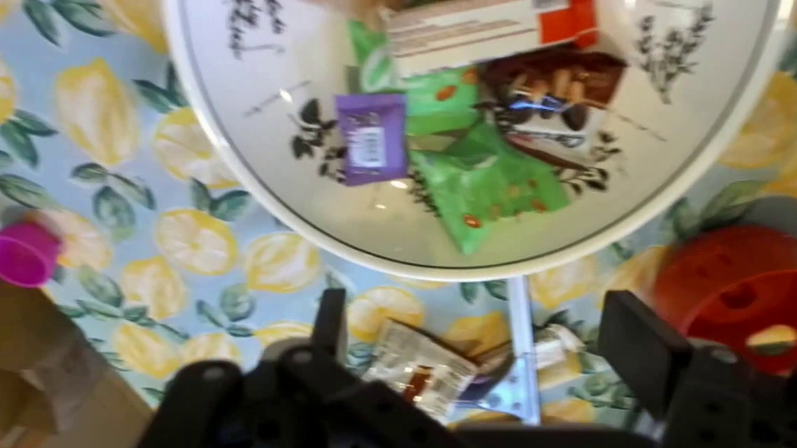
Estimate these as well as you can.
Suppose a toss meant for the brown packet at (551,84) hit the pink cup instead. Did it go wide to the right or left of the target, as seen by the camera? Left
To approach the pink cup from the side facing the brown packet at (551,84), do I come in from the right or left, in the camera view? Right
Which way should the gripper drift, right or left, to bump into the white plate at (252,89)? Left
